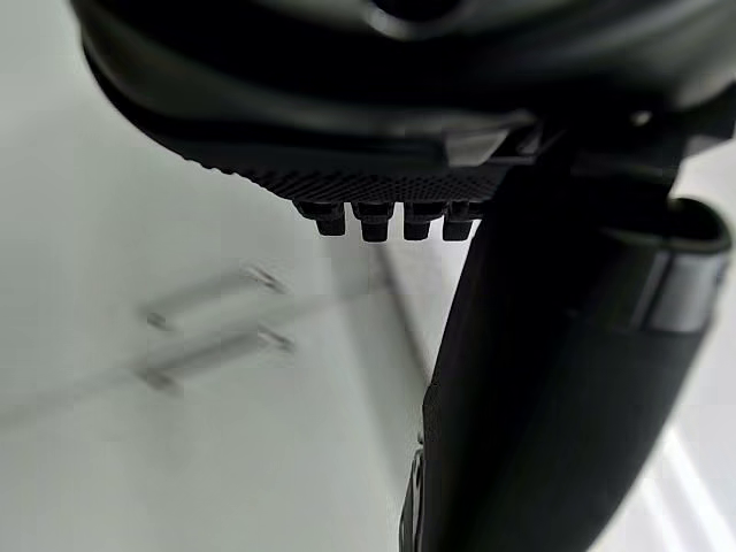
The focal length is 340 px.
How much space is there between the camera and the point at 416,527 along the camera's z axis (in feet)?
0.226

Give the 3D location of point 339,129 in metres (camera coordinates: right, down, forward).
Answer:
(-0.006, -0.024, 0.051)

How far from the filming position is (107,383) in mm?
352

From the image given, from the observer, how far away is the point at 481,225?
0.060 metres

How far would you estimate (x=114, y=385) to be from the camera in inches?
13.78

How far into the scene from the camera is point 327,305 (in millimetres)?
331

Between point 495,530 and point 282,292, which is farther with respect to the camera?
point 282,292

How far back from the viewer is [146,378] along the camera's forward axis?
345 mm

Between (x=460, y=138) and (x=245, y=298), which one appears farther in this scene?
(x=245, y=298)

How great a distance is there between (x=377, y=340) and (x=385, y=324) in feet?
0.053

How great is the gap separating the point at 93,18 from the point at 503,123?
5.2 cm

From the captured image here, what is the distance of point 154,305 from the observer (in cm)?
37.0

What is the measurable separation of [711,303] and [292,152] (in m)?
0.064

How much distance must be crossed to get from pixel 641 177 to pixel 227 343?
1.163 feet

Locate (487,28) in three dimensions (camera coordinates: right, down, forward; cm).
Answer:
(1.2, -3.0, 4.0)

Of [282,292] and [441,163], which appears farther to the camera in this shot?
[282,292]

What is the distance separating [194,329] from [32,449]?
212 millimetres

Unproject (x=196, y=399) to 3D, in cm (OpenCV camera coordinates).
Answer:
(-17.9, 10.2, 32.8)

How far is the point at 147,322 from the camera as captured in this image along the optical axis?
36.5cm

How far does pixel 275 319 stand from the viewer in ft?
1.107
